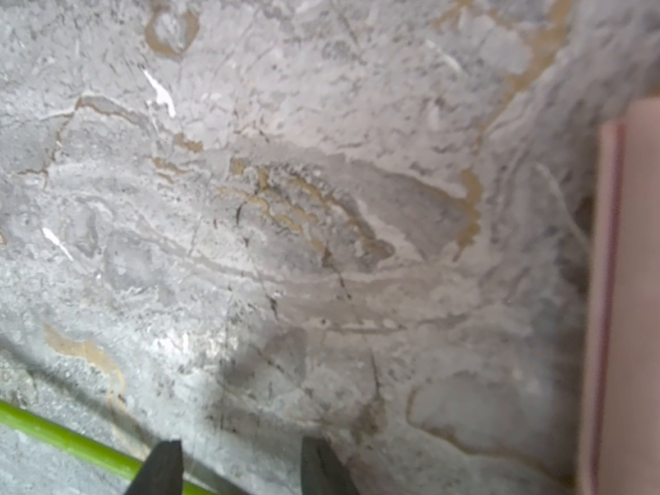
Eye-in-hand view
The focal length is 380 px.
Tell me the distance from the camera to the spot at (513, 268). In cm, please. Just the number.
8.5
Along the viewing direction, how far away is the spot at (99, 350) (cm)? Just the number.
10.6
Tell me if the spot at (511, 12) is beyond 3.8 centimetres from the camera. True or false?
True
distance from camera to the spot at (573, 349) (cm)? Just the number.
8.7
What's the depth of the spot at (259, 488) in this frame (cm)? Just the number.
10.5
Let me know the depth of the spot at (632, 486). In cm, please. Just the number.
7.5
need distance the spot at (632, 486) to the spot at (222, 379)
In cm, please. Just the number.
8.2
